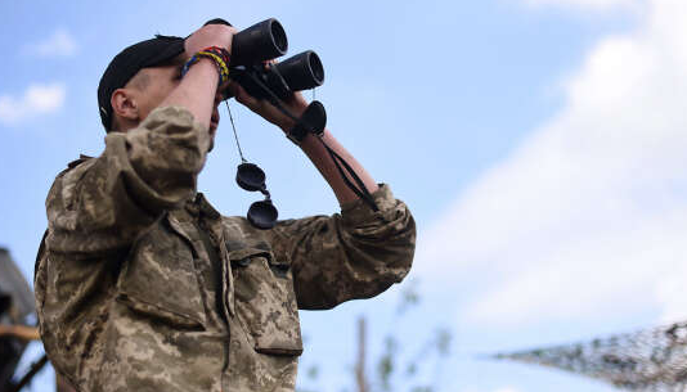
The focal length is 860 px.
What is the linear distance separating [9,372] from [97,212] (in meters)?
5.09

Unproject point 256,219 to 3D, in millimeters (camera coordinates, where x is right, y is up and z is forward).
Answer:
(-202, -54, 2006)

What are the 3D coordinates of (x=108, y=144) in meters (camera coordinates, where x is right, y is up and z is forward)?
(-0.43, 0.10, 1.59)

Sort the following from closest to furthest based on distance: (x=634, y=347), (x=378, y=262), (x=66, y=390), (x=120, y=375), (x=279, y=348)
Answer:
(x=120, y=375) → (x=279, y=348) → (x=378, y=262) → (x=634, y=347) → (x=66, y=390)

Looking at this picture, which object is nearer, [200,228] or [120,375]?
[120,375]

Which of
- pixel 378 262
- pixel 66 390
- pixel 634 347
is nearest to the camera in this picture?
pixel 378 262

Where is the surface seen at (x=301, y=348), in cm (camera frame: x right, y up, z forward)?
(-9, -34, 189)

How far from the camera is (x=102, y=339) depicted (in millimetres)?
1670

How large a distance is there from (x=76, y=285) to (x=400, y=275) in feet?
2.93

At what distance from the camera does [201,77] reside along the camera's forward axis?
71.2 inches

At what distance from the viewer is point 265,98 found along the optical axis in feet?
7.15

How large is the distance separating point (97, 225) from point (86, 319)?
0.73 ft

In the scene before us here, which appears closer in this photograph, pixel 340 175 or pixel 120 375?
pixel 120 375

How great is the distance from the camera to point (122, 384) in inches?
61.0

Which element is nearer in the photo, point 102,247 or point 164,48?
point 102,247

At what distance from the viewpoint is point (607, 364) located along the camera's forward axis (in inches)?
128

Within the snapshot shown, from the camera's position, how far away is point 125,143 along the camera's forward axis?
158 cm

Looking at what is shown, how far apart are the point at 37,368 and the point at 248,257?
4276 millimetres

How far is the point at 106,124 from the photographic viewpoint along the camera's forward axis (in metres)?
2.05

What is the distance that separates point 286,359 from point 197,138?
0.55 meters

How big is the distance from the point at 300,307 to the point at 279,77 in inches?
24.2

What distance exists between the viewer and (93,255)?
164 centimetres

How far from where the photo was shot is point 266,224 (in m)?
2.02
